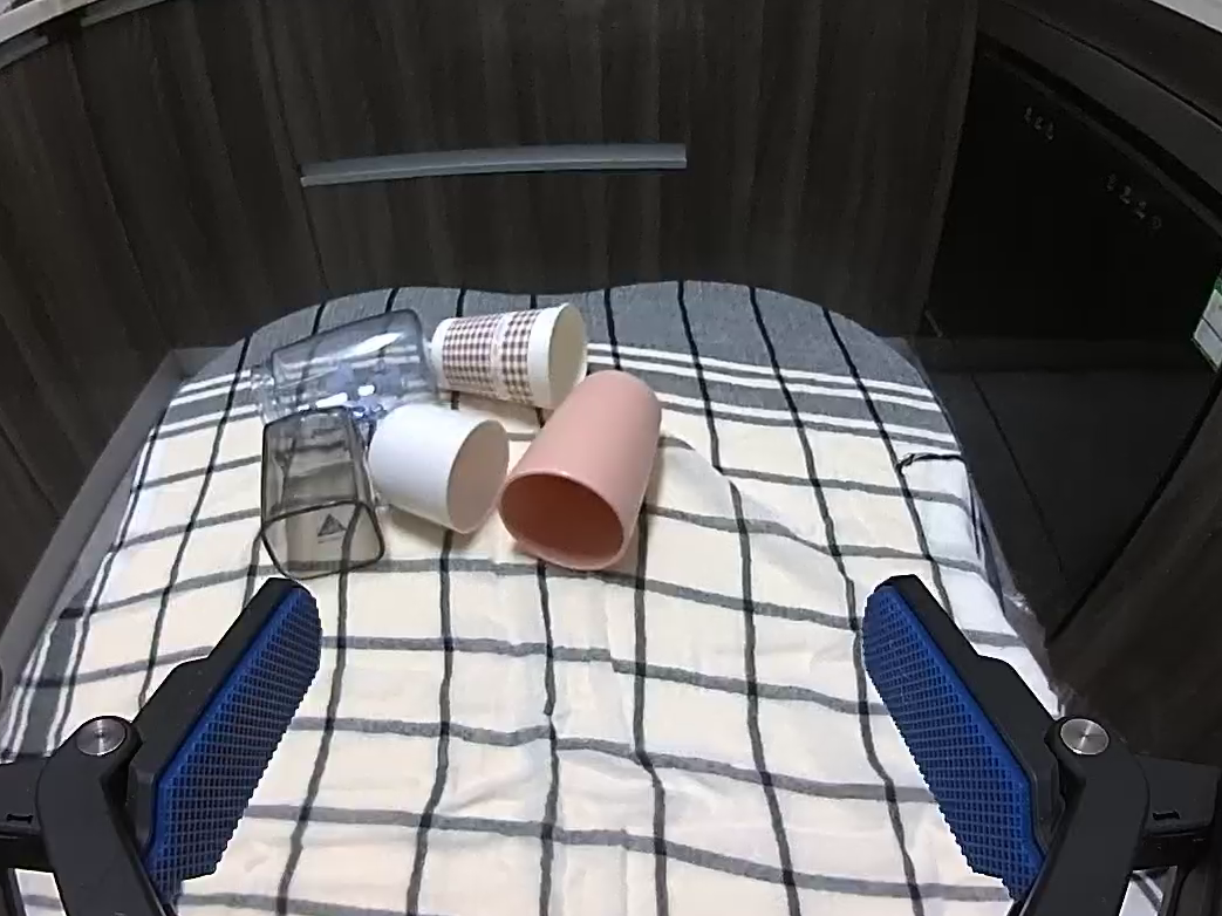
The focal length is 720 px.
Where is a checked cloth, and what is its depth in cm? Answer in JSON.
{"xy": [564, 836], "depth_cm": 27.6}
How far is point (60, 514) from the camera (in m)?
0.917
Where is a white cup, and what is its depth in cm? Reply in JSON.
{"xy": [439, 466], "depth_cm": 38.2}
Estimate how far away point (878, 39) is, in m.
0.856
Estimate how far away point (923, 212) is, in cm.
101.2
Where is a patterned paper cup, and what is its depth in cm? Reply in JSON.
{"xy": [518, 355], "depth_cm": 46.0}
